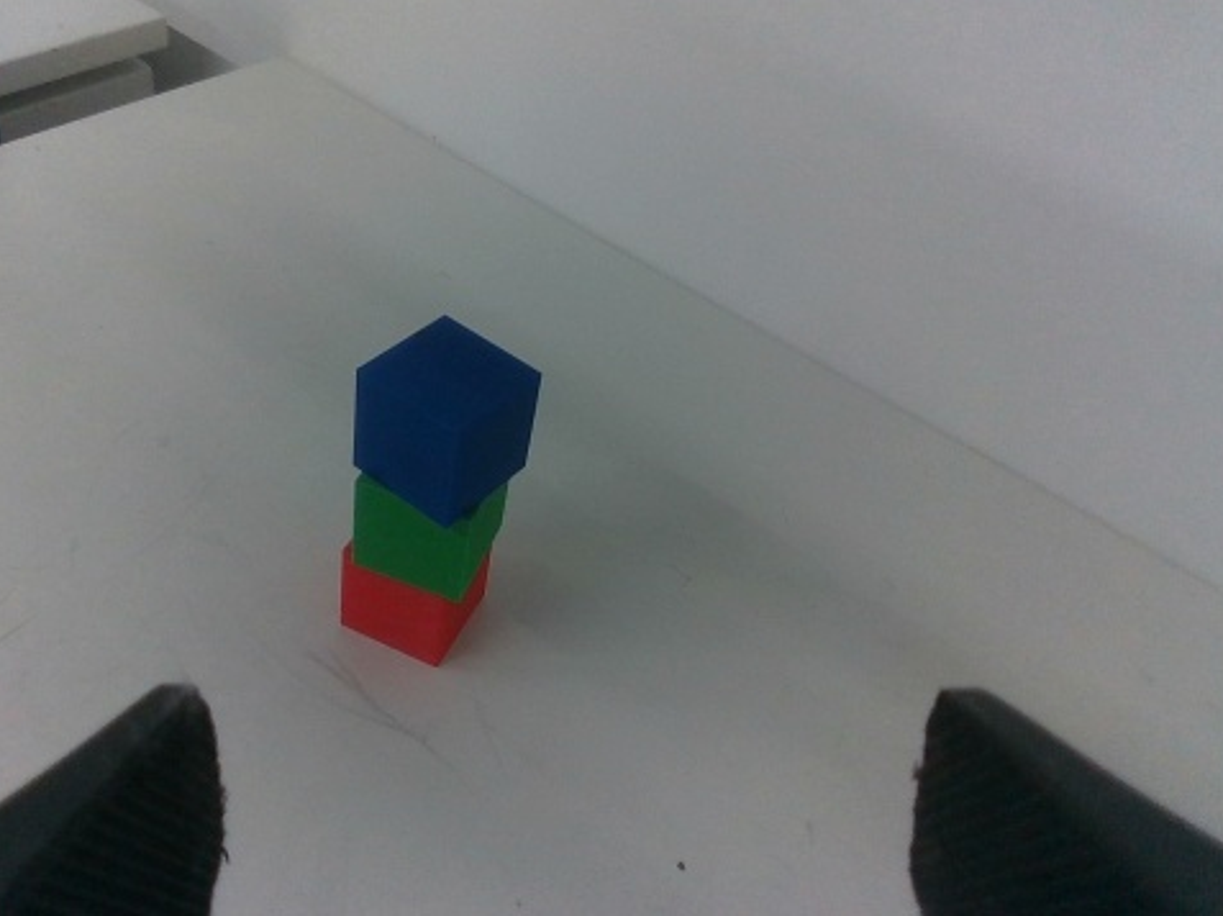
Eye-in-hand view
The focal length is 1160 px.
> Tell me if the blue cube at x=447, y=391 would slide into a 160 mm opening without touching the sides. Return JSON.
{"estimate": true}
